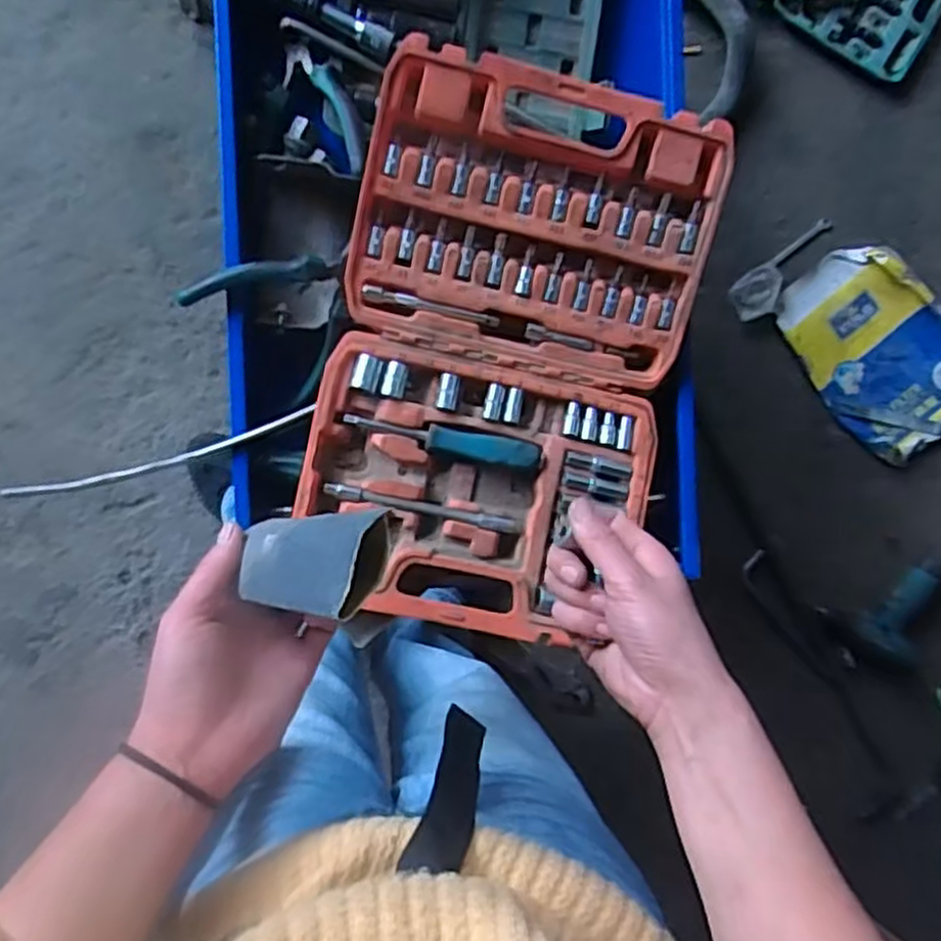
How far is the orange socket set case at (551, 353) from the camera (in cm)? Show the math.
Edges: (567, 76), (432, 623)
Real span across the line of sight ≈ 39.7 cm
Apparent span = √((567 − 432)² + (623 − 76)²) = 563 px
Focal length ≈ 790 px
Depth = focal length × real span ÷ apparent span = 790 × 39.7 ÷ 563 = 55.7 cm
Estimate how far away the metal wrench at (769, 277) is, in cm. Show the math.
Edges: (729, 300), (833, 225)
Real span across the line of sight ≈ 20.3 cm
Apparent span = √((833 − 729)² + (300 − 225)²) = 128 px
Depth = focal length × real span ÷ apparent span = 790 × 20.3 ÷ 128 = 125.3 cm
